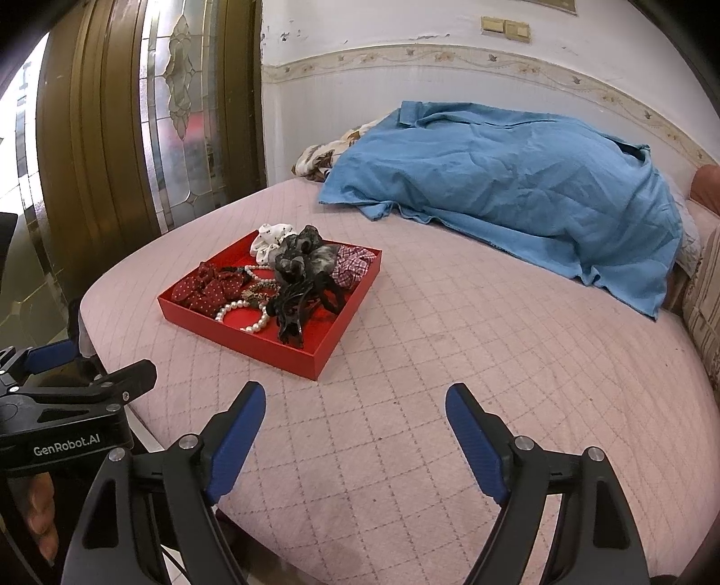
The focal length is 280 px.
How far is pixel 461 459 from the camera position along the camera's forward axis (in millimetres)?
195

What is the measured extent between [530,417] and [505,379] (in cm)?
5.5

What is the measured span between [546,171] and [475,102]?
1.492 feet

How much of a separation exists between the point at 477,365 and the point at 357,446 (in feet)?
0.537

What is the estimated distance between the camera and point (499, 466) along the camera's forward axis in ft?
0.200

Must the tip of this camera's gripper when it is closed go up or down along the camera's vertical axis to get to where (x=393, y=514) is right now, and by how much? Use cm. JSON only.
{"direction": "down", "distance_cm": 11.4}

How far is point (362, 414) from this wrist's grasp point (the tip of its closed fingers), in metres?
0.118

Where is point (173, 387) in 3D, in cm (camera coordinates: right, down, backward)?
(-19.5, 8.3, -24.1)

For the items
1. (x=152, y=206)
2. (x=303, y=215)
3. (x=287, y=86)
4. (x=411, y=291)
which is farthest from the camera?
(x=287, y=86)

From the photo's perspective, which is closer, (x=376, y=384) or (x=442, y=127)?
(x=376, y=384)

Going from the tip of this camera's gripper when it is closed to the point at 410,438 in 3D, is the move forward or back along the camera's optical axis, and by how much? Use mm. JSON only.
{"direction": "forward", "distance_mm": 84}

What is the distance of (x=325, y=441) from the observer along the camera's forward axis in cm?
21.0

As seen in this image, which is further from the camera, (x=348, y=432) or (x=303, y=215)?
(x=303, y=215)

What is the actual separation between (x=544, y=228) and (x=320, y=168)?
2.194 feet

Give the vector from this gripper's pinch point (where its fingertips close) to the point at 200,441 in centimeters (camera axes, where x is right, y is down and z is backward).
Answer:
(-4.9, 0.4, 6.0)

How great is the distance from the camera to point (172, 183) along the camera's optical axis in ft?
2.692

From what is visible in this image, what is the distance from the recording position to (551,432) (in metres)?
0.207

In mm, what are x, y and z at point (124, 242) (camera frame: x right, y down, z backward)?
(-836, -245, -721)

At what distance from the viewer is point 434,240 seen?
549 mm

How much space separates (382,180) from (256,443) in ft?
2.125

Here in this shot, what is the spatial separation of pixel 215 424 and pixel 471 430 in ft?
0.284

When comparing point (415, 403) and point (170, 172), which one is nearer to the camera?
point (415, 403)

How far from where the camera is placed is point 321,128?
1.018 m

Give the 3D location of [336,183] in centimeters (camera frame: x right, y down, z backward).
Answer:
(-5.3, -34.6, -69.8)

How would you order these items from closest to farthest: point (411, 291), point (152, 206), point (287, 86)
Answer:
point (411, 291) → point (152, 206) → point (287, 86)

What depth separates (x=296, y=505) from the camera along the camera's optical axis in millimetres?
168

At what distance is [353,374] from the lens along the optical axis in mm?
271
